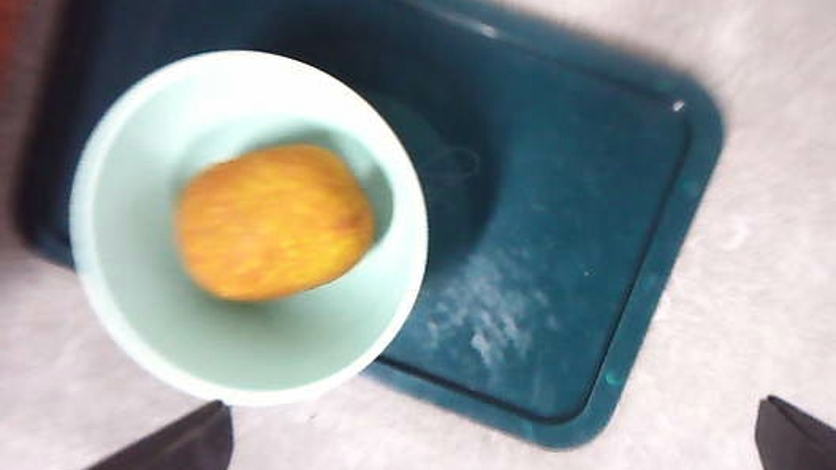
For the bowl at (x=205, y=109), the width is 5 inches.
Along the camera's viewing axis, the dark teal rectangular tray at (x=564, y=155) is 11 inches out.
